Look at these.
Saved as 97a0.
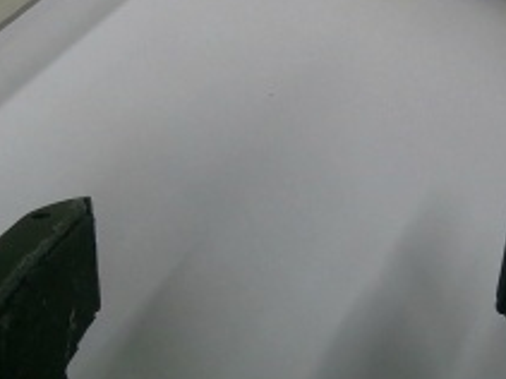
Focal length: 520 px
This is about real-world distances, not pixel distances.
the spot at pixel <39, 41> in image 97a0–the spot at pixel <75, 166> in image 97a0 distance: 4.4 cm
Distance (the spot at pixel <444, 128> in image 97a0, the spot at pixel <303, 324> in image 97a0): 6.9 cm
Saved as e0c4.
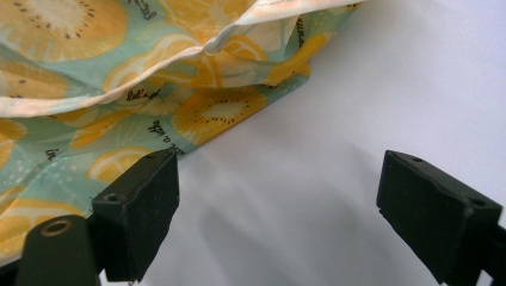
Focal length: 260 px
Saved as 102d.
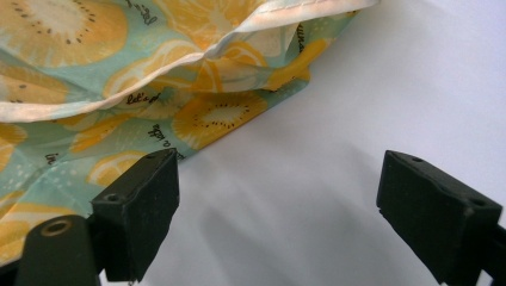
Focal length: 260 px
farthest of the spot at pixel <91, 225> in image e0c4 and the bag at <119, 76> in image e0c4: the bag at <119, 76> in image e0c4
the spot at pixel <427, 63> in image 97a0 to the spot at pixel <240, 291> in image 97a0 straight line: 8.9 cm
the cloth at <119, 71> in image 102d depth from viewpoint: 8.8 cm
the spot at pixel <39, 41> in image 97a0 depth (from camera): 15.3 cm
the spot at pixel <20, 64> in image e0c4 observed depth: 8.4 cm
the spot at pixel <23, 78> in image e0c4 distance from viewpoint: 8.7 cm
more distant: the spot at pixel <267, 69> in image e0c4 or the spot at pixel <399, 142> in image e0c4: the spot at pixel <399, 142> in image e0c4
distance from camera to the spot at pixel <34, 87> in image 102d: 8.8 cm
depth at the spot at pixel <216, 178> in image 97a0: 13.6 cm
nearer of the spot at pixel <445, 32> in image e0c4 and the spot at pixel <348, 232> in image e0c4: the spot at pixel <348, 232> in image e0c4
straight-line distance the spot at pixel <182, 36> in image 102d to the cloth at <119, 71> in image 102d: 2.5 cm
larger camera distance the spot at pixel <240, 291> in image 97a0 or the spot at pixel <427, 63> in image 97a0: the spot at pixel <427, 63> in image 97a0
